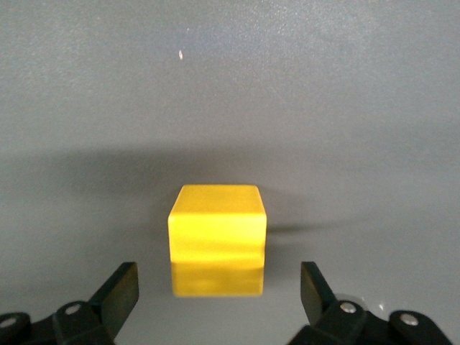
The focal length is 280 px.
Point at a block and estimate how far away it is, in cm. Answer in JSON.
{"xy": [216, 221], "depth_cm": 13.7}
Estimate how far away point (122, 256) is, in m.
0.199
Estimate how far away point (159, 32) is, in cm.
16.4
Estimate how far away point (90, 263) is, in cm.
20.0
